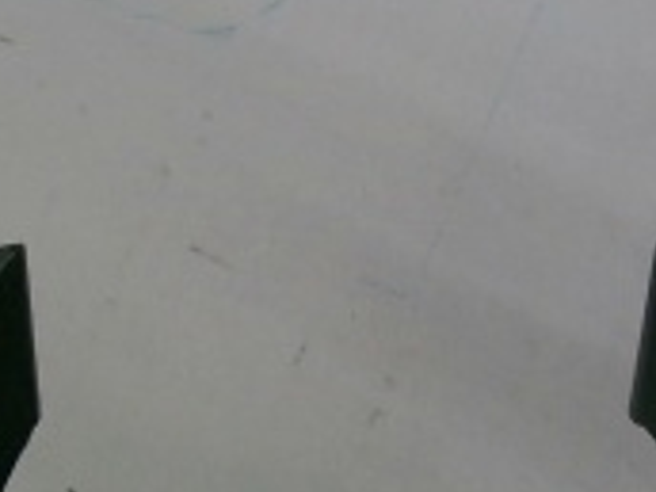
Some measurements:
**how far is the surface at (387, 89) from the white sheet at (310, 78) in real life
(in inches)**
Approximately 0.9 inches.

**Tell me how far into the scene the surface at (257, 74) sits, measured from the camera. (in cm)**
Roughly 25.9 centimetres.

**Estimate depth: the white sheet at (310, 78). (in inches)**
10.1 inches, roughly.

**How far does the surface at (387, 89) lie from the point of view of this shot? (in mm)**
The camera is 252 millimetres from the surface at (387, 89).

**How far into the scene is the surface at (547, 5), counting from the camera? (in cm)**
Depth: 25.2 centimetres.

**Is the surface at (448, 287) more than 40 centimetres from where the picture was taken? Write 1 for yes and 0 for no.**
0

